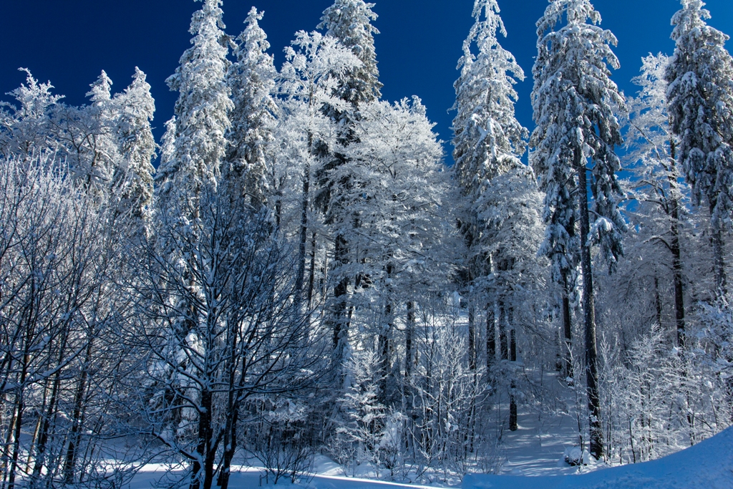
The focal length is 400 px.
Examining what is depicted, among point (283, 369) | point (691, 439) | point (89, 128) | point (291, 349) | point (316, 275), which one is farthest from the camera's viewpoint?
point (316, 275)

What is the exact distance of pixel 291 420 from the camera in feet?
49.8

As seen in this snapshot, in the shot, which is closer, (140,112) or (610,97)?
(610,97)

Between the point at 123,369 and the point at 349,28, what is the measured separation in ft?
59.9

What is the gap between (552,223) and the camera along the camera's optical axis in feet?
56.4

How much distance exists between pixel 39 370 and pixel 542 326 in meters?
19.5

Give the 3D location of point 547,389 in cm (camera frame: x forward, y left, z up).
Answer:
(1959, -893, -714)

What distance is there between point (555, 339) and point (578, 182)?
40.8 feet

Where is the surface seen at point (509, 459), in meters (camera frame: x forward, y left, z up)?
(16.75, -6.03, -9.07)

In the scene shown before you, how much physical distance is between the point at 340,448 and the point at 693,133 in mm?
19360

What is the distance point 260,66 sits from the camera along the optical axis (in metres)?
22.2

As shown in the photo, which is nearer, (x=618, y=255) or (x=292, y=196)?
(x=618, y=255)

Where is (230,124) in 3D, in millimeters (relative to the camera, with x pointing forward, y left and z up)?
(20141, 6923, 6069)

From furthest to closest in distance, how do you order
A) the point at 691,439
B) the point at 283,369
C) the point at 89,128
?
the point at 89,128 > the point at 691,439 > the point at 283,369

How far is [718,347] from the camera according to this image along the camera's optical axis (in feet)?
52.7

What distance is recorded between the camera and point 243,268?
932cm

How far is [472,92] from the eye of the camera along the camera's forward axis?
71.9 ft

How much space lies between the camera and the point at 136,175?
2216 centimetres

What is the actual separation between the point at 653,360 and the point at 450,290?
10006 mm

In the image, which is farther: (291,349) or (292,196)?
(292,196)

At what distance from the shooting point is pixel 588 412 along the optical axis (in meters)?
15.5

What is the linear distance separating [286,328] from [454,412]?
7.65 m

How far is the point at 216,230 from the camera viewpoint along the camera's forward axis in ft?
31.3
